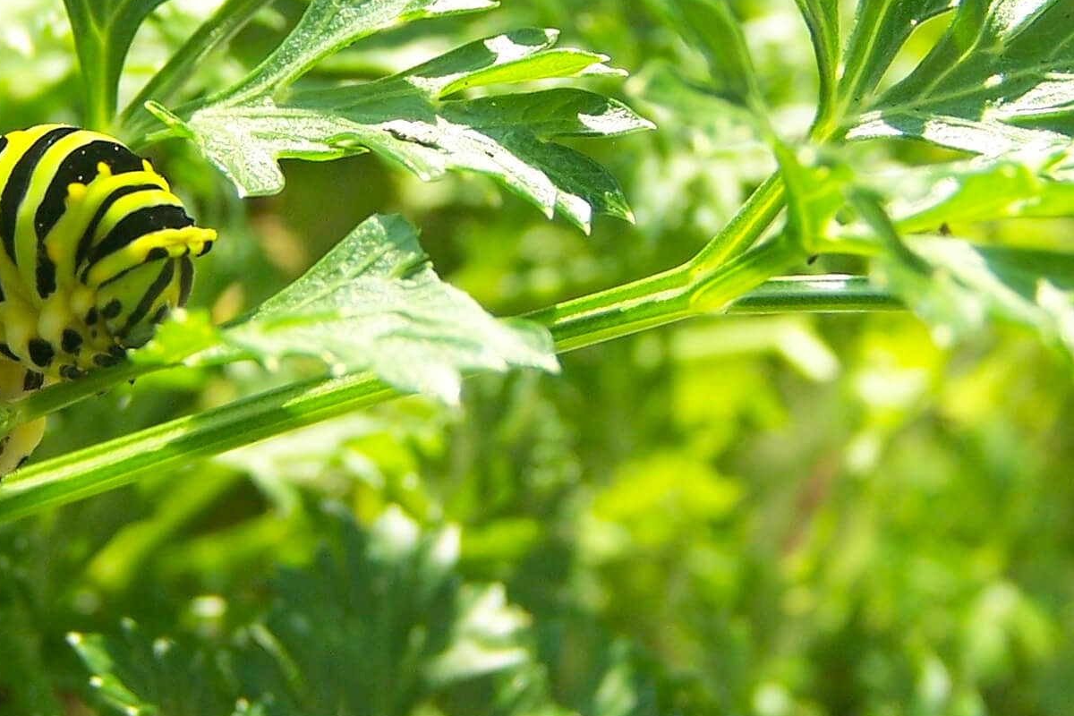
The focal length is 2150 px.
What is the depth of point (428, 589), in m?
0.159
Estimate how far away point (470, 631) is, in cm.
15.9
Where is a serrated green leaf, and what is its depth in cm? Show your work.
Position in the image: (418, 113)
Endpoints: (154, 109), (649, 126)
Span in pixels = √((649 - 154)² + (126 - 109)²) = 495 px
Actual span ≈ 2.9 cm
Depth = focal length × actual span / span in pixels = 2150 × 2.9 / 495 = 12.6 cm
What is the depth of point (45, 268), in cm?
12.5
